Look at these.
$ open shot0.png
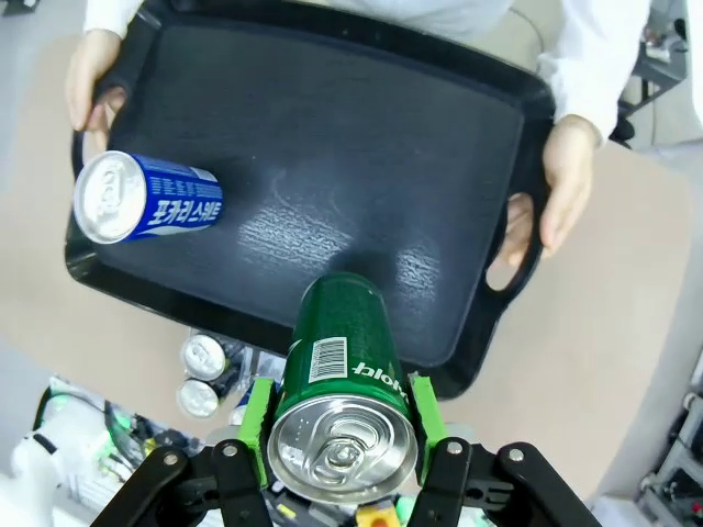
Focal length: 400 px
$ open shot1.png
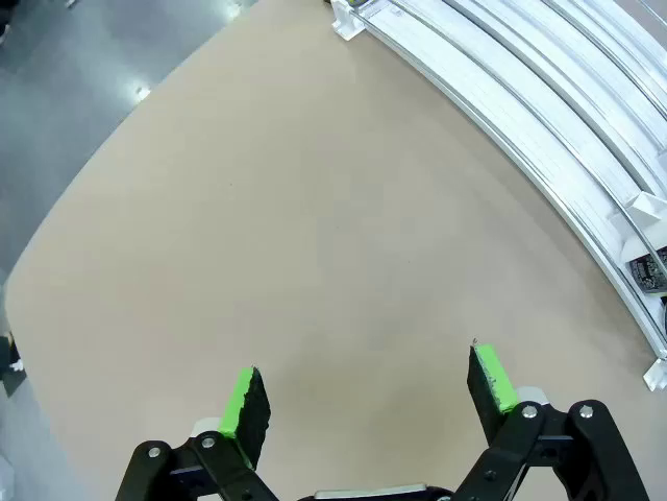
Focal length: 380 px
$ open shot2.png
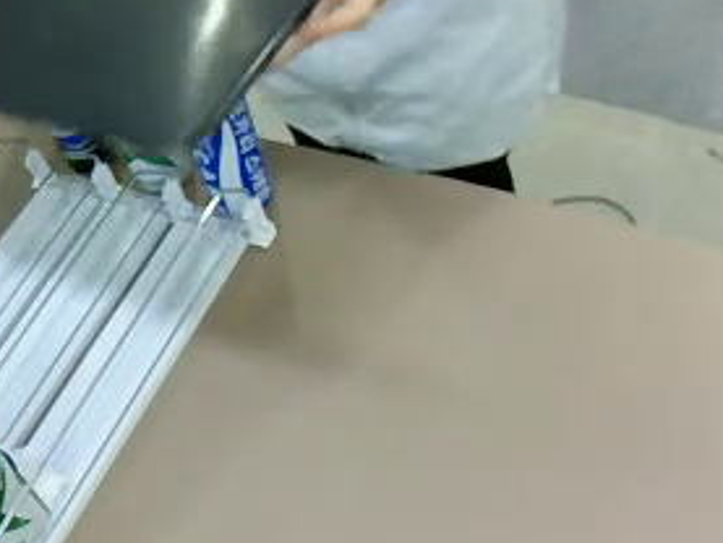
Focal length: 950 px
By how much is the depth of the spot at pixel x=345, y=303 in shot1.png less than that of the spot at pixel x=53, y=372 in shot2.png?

17.2 inches

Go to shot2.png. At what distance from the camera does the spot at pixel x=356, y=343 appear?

26.6 inches

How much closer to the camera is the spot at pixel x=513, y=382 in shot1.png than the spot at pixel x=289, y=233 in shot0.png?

4.4 inches

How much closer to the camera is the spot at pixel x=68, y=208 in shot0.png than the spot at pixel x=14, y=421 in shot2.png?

5.6 inches

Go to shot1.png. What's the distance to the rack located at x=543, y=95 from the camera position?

9.0 inches

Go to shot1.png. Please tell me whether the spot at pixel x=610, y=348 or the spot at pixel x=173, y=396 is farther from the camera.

the spot at pixel x=173, y=396

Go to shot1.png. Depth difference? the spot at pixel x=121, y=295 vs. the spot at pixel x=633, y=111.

3.0 inches

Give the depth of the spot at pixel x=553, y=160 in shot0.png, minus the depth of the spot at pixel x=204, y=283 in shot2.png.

-17.7 inches

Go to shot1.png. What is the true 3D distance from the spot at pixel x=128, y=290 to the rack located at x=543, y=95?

14.3 inches

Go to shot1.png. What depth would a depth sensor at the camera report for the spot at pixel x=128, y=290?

11.3 inches

